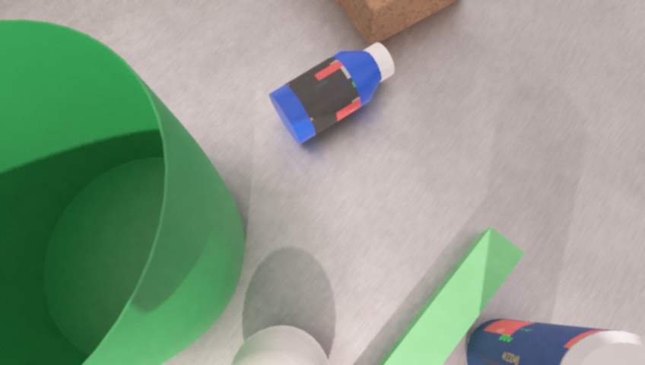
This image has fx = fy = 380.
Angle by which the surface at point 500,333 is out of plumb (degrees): 0
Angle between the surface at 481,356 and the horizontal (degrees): 90
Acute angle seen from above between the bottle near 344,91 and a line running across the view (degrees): 33
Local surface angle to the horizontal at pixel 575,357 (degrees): 45
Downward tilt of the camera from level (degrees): 72
